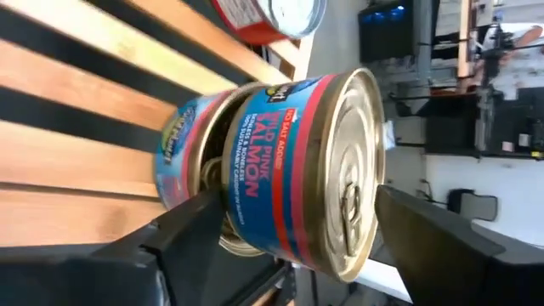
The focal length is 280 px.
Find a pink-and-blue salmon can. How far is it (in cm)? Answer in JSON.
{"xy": [303, 167], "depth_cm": 9.8}
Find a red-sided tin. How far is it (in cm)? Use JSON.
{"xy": [265, 21], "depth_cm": 15.2}
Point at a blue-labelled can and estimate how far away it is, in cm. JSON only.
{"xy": [189, 149], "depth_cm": 11.9}
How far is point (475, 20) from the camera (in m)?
2.24
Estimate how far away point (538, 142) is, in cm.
201.8
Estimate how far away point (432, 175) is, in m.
3.89
